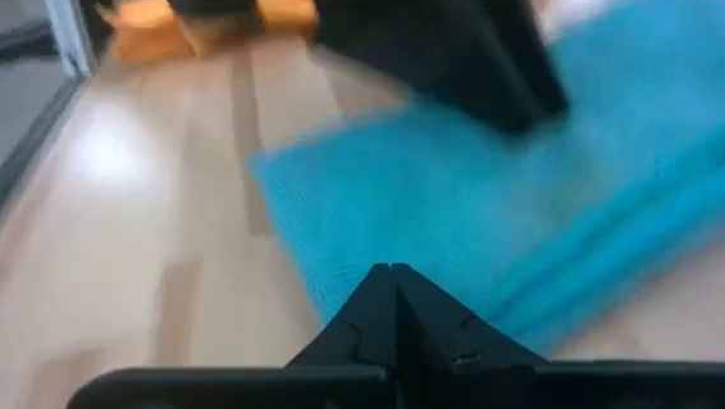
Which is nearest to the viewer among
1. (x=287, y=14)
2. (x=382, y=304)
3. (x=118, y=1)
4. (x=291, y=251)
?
(x=382, y=304)

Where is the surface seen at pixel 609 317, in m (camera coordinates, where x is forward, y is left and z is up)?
(0.112, -0.066, -0.030)

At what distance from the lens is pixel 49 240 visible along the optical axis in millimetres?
178

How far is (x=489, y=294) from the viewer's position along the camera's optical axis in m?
0.115

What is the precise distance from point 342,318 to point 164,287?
0.099 meters

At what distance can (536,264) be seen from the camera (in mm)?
120

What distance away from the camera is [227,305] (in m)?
0.134

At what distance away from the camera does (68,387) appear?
0.401 feet

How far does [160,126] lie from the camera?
236 millimetres

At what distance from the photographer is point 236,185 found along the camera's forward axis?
18.0cm

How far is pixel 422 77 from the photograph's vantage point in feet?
0.460

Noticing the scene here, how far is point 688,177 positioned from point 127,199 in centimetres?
22.0

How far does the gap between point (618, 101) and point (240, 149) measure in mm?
163

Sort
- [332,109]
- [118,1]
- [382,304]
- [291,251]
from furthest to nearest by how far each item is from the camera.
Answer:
[118,1]
[332,109]
[291,251]
[382,304]

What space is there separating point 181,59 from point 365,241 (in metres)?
0.252

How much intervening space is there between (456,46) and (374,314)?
0.307 feet

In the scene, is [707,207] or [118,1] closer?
[707,207]

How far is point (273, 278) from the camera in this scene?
0.139 meters

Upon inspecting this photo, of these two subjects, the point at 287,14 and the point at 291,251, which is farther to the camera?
the point at 287,14

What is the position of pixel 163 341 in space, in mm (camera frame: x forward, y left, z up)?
(128, 63, -43)

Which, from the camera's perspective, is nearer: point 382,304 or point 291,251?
point 382,304

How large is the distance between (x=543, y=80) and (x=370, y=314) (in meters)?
0.102

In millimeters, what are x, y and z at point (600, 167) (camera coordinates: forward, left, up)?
(141, -79, 12)
